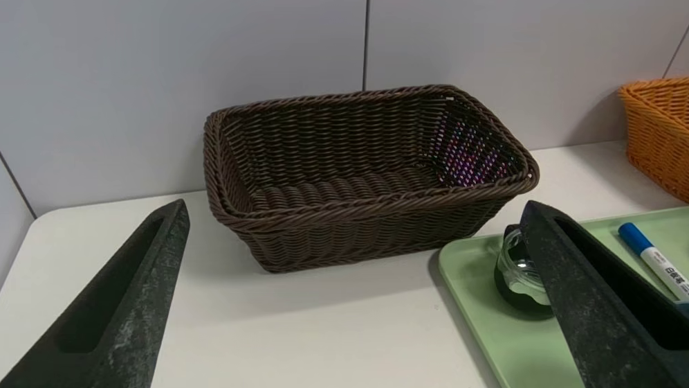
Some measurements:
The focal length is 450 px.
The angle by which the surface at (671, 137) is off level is 65 deg.
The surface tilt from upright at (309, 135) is 5 deg.
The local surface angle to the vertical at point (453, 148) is 12 deg.
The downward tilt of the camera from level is 37 deg.
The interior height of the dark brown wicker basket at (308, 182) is 9.2 cm.
